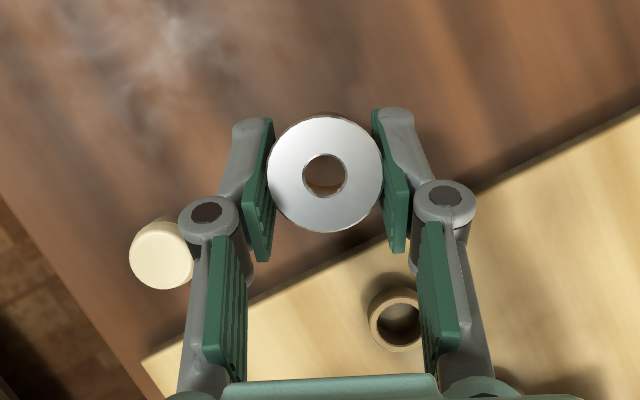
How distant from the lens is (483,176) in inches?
7.57

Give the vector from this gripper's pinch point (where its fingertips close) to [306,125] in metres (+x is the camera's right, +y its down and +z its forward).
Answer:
(-0.005, -0.010, -0.020)

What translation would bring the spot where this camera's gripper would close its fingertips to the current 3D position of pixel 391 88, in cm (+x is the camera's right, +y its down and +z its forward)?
(3.0, -3.9, 4.8)

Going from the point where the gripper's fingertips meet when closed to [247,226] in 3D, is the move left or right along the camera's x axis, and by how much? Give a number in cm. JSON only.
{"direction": "left", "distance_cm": 2.1}

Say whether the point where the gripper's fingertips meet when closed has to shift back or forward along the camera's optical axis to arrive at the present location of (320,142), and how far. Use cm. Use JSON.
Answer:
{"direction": "back", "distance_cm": 1.9}

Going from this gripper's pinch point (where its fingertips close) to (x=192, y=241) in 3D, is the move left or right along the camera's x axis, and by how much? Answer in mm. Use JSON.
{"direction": "left", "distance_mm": 33}

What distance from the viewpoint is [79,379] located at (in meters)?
1.244

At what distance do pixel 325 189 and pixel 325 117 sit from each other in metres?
0.061

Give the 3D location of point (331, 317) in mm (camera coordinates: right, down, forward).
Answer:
(5, 56, 197)

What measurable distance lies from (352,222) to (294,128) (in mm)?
32

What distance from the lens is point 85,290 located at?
0.690 feet

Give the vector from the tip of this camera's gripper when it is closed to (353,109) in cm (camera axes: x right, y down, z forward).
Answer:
(1.3, -3.0, 5.1)

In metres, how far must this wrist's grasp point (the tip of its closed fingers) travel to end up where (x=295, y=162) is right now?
0.020

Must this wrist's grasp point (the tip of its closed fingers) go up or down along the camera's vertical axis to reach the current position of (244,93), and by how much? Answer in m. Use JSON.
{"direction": "up", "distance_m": 0.037}

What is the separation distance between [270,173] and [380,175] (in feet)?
0.103

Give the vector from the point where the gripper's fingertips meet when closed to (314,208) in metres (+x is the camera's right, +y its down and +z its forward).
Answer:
(-0.003, 0.013, -0.015)

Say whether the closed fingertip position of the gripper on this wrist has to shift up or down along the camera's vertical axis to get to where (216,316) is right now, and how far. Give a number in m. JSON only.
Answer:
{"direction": "down", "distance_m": 0.034}

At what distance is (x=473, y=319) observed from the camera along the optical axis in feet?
0.277

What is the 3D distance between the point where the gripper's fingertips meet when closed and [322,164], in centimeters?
5.7

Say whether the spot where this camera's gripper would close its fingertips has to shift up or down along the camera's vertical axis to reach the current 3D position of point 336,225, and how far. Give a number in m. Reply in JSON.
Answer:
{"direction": "down", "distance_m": 0.018}
